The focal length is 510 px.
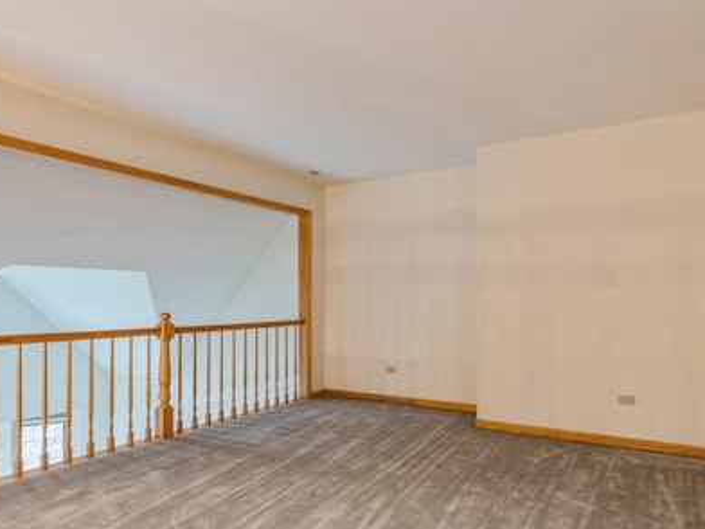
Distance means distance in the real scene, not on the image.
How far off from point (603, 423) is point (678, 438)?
494 millimetres

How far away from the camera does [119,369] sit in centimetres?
744

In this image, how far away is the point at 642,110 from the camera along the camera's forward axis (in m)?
3.54

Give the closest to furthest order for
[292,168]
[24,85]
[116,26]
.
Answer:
[116,26] → [24,85] → [292,168]

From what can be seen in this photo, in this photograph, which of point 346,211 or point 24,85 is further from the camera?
point 346,211

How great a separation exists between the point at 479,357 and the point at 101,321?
5.03 meters

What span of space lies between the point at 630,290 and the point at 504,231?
1081 mm

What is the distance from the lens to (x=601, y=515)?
248 centimetres

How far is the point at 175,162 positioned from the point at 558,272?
3.18 metres

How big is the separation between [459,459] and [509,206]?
2.10m

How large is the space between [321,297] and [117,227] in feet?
6.99

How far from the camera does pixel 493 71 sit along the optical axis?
9.77ft

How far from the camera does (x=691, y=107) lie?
346 centimetres

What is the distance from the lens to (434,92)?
3.30 metres

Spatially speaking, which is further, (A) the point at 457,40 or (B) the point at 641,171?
(B) the point at 641,171

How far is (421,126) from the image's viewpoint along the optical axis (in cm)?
394

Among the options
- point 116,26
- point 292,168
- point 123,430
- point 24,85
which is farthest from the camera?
point 123,430

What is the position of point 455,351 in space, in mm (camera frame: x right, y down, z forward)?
(1025, 864, 4949)

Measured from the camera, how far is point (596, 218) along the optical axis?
386 cm

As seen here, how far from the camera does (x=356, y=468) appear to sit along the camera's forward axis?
127 inches

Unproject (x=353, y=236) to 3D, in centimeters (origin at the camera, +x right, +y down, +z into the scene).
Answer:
(2, -29, 566)

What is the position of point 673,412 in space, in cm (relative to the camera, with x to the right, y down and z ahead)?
(229, 106, 349)

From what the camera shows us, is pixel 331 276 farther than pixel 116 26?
Yes
